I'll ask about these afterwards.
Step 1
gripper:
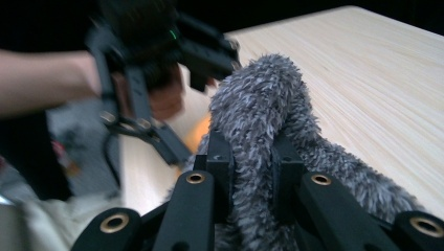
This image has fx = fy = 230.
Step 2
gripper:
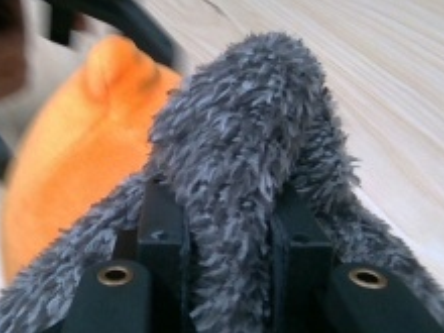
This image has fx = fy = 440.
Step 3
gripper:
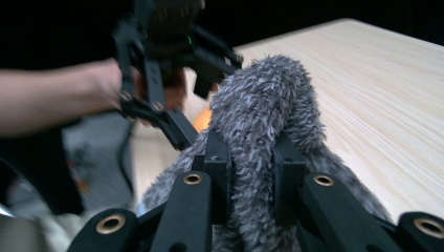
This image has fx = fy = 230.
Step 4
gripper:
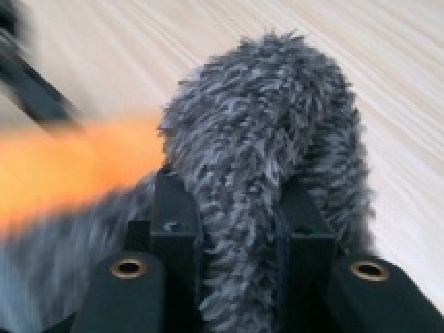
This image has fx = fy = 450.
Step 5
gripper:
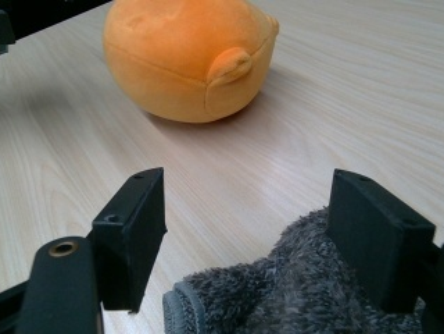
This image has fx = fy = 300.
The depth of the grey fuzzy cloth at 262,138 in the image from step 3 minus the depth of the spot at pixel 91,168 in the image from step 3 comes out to -1202 mm.
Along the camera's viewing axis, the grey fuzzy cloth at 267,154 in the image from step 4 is 85 mm out.
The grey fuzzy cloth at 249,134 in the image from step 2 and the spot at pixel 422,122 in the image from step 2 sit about 238 mm from each other.
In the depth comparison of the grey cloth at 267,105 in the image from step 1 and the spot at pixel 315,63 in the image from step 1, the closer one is the grey cloth at 267,105 in the image from step 1.
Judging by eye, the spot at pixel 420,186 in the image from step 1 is 219 mm from the camera.
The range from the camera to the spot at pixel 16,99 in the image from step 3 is 283 mm.
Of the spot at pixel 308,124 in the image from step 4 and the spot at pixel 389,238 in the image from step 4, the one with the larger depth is the spot at pixel 389,238 in the image from step 4.
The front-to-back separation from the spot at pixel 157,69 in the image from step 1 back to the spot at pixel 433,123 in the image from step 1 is 92 mm.
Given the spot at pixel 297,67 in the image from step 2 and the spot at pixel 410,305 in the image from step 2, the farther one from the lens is the spot at pixel 297,67 in the image from step 2.
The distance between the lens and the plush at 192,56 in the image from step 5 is 205 mm.
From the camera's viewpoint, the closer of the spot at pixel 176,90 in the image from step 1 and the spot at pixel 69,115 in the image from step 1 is the spot at pixel 176,90 in the image from step 1.
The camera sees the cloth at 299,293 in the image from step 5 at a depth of 119 mm.
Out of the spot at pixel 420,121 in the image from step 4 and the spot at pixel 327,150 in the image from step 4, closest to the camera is the spot at pixel 327,150 in the image from step 4.
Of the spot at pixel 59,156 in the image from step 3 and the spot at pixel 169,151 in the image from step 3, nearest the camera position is the spot at pixel 169,151 in the image from step 3.
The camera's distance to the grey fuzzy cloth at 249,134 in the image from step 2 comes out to 84 mm.
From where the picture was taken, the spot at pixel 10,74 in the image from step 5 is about 419 mm away.
